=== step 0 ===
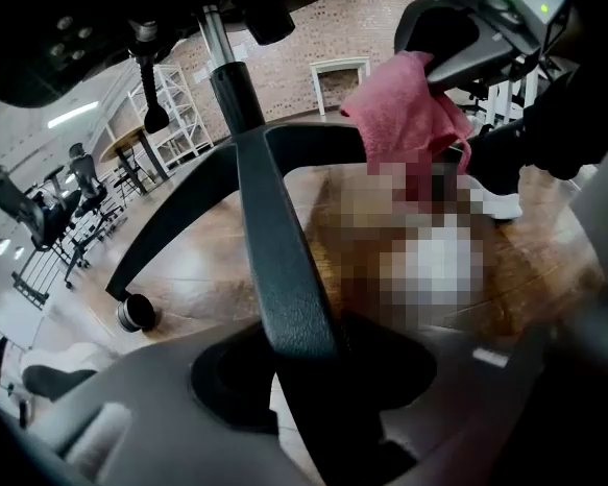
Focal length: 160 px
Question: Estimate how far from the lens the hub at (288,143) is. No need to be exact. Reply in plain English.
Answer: The camera's distance to the hub at (288,143) comes out to 0.18 metres.

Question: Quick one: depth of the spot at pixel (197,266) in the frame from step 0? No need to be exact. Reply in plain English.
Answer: The spot at pixel (197,266) in the frame from step 0 has a depth from the camera of 0.28 metres.

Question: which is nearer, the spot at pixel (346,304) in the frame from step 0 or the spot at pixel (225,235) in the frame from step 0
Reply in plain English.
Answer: From the camera's viewpoint, the closer of the spot at pixel (346,304) in the frame from step 0 and the spot at pixel (225,235) in the frame from step 0 is the spot at pixel (346,304) in the frame from step 0.

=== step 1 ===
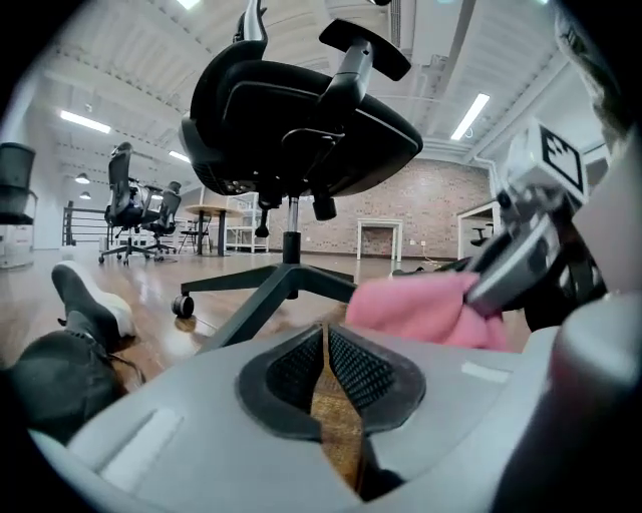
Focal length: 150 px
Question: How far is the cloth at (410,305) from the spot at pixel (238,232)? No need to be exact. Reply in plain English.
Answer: A straight line from the cloth at (410,305) to the spot at pixel (238,232) would be 4.44 metres long.

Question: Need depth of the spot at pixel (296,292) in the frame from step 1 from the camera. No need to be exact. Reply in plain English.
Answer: Looking through the camera, the spot at pixel (296,292) in the frame from step 1 is about 0.41 metres away.

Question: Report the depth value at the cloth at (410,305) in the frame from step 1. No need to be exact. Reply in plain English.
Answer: In camera coordinates, the cloth at (410,305) in the frame from step 1 has a depth of 0.11 metres.

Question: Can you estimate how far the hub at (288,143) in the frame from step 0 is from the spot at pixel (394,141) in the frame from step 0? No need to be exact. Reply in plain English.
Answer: The segment joining the spot at pixel (394,141) in the frame from step 0 and the hub at (288,143) in the frame from step 0 has a length of 0.13 metres.

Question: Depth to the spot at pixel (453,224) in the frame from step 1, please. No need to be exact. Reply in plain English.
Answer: The estimated depth of the spot at pixel (453,224) in the frame from step 1 from the camera is 2.80 metres.

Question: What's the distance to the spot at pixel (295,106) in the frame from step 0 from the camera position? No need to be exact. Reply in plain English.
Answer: The camera's distance to the spot at pixel (295,106) in the frame from step 0 comes out to 2.27 metres.

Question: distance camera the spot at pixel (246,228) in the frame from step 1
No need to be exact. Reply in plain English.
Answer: As far as I can tell, the spot at pixel (246,228) in the frame from step 1 is 3.50 metres from the camera.

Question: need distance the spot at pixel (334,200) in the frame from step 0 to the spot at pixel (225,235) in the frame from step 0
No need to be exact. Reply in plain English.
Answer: Measured point to point, the spot at pixel (334,200) in the frame from step 0 and the spot at pixel (225,235) in the frame from step 0 are 0.24 metres apart.

